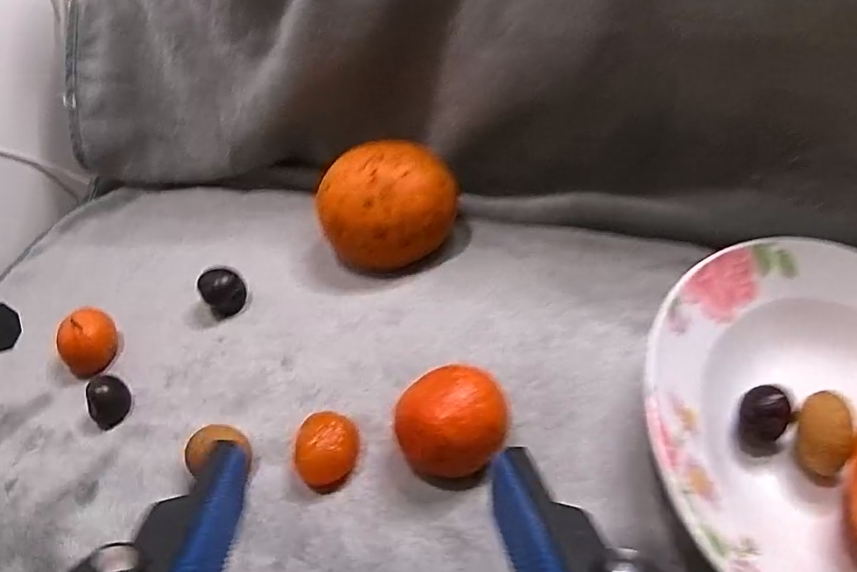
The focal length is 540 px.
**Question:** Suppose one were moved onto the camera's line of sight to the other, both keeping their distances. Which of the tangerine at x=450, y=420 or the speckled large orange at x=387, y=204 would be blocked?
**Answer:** The speckled large orange.

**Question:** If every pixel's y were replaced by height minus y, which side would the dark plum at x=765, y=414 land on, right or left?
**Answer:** Right.

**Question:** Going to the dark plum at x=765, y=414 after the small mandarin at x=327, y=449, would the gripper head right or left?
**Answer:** Right.

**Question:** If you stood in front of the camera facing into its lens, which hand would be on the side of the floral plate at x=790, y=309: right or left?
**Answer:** Left.

